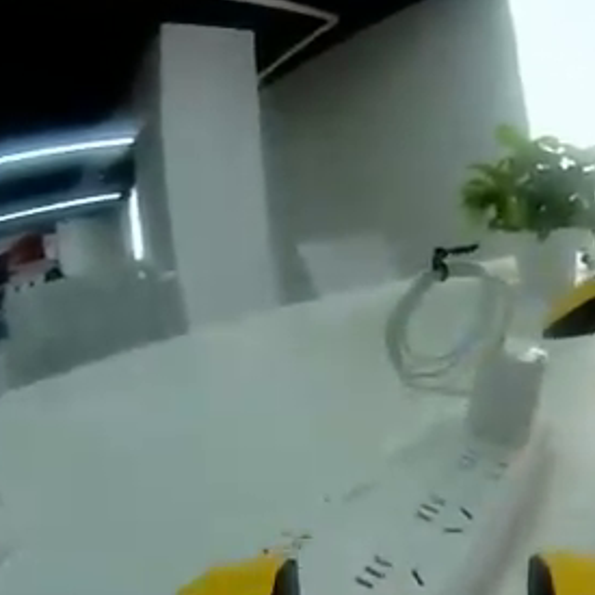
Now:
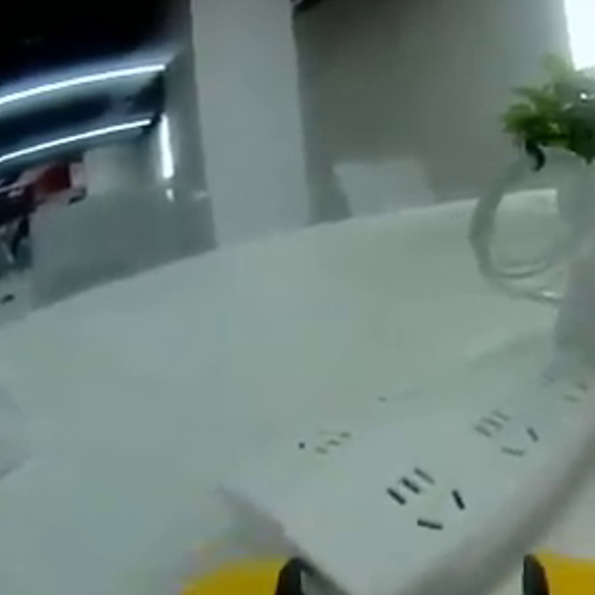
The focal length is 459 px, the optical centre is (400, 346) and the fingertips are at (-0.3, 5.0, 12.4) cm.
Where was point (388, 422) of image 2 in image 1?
[345, 518]
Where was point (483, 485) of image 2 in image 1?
[435, 563]
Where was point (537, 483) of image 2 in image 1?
[479, 555]
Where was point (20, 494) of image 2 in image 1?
[6, 584]
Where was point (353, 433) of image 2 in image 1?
[313, 534]
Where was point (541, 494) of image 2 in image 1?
[484, 564]
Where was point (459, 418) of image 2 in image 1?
[404, 507]
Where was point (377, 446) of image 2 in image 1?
[338, 541]
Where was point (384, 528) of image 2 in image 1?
out of view
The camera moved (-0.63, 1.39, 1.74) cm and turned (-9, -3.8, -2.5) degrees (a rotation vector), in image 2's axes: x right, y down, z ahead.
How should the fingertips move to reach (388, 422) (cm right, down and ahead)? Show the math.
Same point in image 1: (345, 518)
Lens distortion: too large to triangulate
Estimated depth ≈ 17.6 cm
Right of the camera = (x − centre x) × depth / focal length = (388 − 400) × 17.6 / 459 = -0.5 cm
Down from the camera = (y − centre y) × depth / focal length = (422 − 346) × 17.6 / 459 = 2.9 cm
From the fingertips = (right, down, depth) − fingertips = (-0.5, 2.9, 17.6) − (-0.3, 5.0, 12.4) = (-0.2, -2.1, 5.2) cm
Would closing now pinch that exact spot? no
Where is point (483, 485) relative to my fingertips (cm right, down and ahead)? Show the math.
Same point in image 1: (435, 563)
Lens distortion: noticeable, but triangulation still works here
Without the rotation = (435, 563) rotated by (9, 3.8, 2.5) degrees = (455, 483)
Disparity in x = 455 − 483 = -28 px
Pixels from centre = 455 − 400 = 55 px
Depth = (focal length × move right − pixels from centre × move ahead) / disparity = (459 × (-0.63) − 55 × 1.74) / (-28) = (-289.17 − 95.7) / (-28) = -384.87 / (-28) = 13.7 cm
Right of the camera ≈ 2.6 cm
Down from the camera ≈ 4.4 cm
From the fingertips = (right, down, depth) − fingertips = (2.6, 4.4, 13.7) − (-0.3, 5.0, 12.4) = (2.9, -0.6, 1.3) cm
Would closing now pinch that exact spot? maybe
